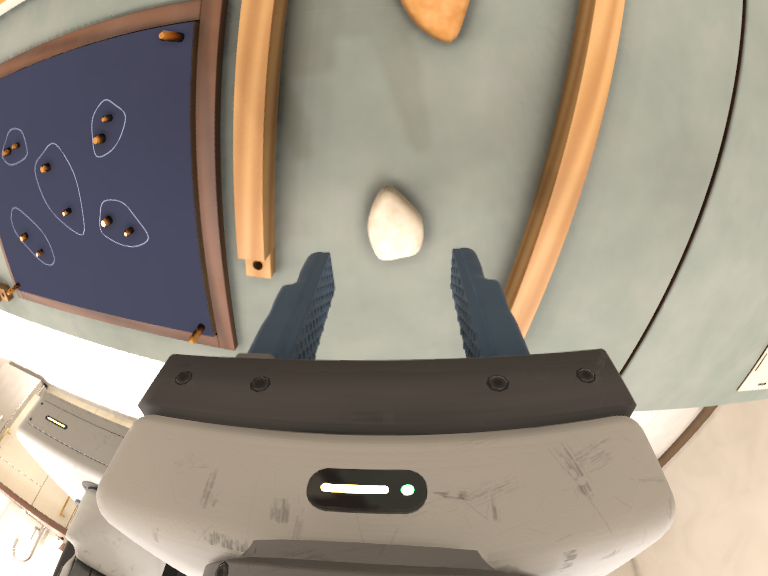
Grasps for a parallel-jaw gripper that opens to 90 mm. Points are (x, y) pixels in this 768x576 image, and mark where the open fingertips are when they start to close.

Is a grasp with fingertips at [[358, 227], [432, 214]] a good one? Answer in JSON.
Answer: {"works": true}

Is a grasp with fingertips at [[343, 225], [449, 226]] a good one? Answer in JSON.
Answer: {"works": true}

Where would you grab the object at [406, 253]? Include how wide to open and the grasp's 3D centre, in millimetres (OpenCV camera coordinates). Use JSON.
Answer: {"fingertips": [[351, 225], [440, 215]], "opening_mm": 53, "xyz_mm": [7, -40, 208]}

